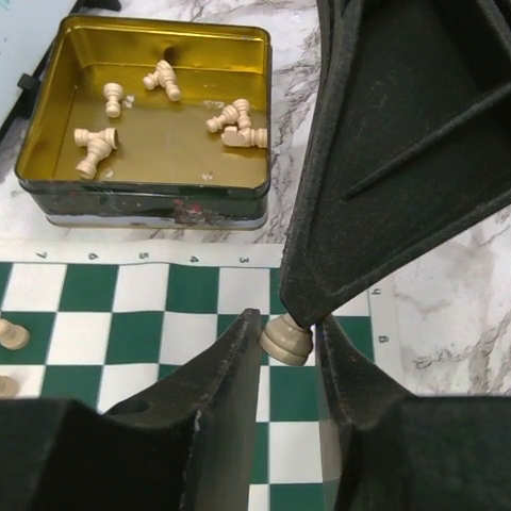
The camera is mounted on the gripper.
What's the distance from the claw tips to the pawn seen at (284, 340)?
0.02 m.

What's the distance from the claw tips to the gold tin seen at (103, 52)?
0.37 m.

